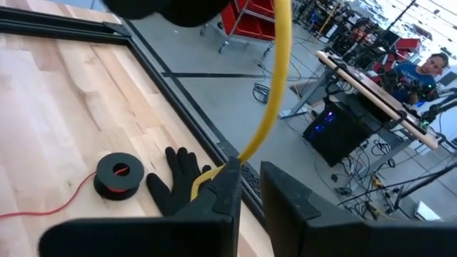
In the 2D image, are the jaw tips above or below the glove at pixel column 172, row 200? above
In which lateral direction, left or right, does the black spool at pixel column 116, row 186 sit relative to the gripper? left
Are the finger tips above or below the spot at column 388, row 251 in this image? above
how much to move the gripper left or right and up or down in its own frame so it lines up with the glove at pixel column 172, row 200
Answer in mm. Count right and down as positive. -105, +185
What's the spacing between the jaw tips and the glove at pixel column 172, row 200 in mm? 304
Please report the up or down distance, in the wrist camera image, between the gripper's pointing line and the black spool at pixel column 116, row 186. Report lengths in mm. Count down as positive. +136
